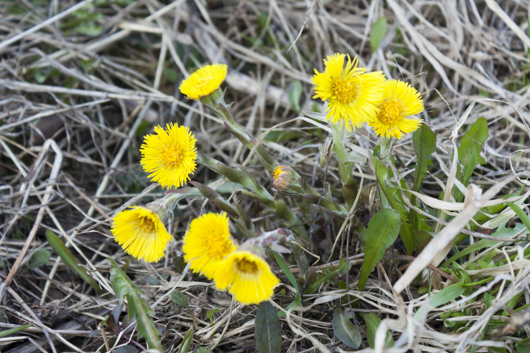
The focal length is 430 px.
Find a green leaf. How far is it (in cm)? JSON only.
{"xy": [487, 242], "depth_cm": 18.6}
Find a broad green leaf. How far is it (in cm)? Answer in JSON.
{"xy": [395, 204], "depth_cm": 19.2}
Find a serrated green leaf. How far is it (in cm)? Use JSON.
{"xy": [378, 240], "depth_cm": 18.6}
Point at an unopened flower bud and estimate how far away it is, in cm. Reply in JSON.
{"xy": [287, 181], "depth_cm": 18.4}
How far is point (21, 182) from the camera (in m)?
0.258
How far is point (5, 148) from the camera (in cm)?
26.3
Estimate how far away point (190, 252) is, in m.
0.165
